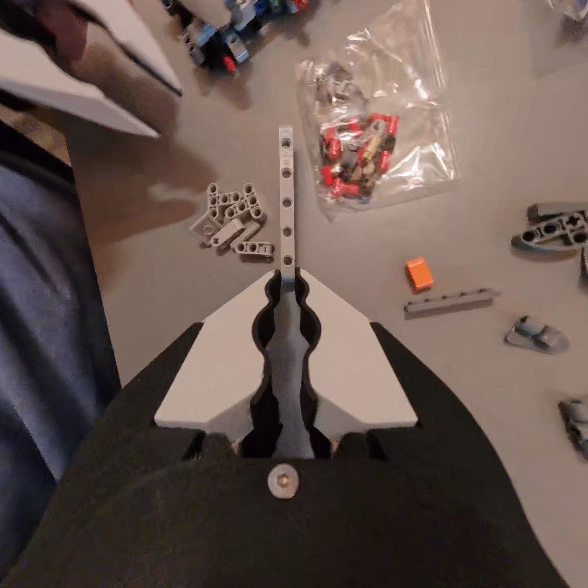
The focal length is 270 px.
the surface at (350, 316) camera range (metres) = 0.10
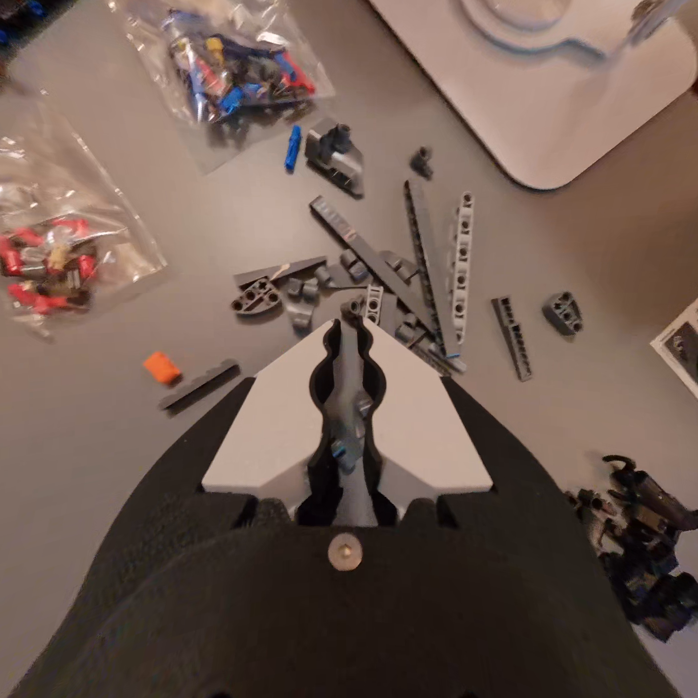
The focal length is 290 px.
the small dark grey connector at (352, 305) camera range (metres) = 0.16
